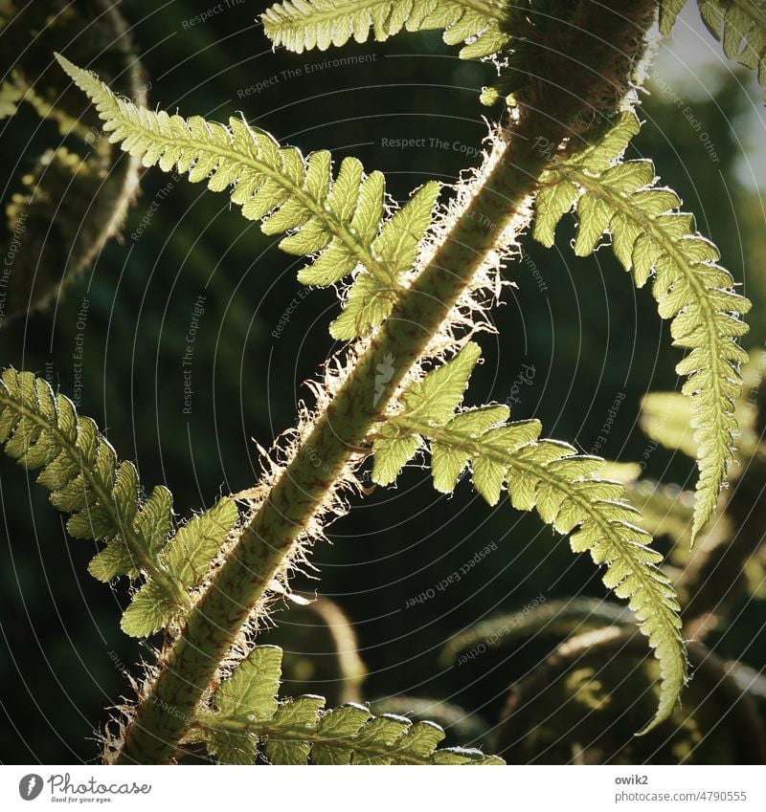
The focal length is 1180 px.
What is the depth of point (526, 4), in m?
0.137
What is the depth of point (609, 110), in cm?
14.0
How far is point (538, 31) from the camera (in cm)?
13.6
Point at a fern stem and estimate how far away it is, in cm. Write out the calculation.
Pixel: (332, 459)
Edge pixels: (126, 760), (557, 129)
Span in pixels = sqrt((557 - 126)**2 + (760 - 129)**2) = 764 px
Physical span ~ 8.9 cm
Depth = focal length * physical span / span in pixels = 1180 * 8.9 / 764 = 13.7 cm
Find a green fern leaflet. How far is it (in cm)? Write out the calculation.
Pixel: (672, 281)
Edge pixels: (595, 143), (724, 482)
Span in pixels = sqrt((724 - 595)**2 + (482 - 143)**2) = 363 px
Physical span ~ 4.4 cm
Depth = focal length * physical span / span in pixels = 1180 * 4.4 / 363 = 14.3 cm
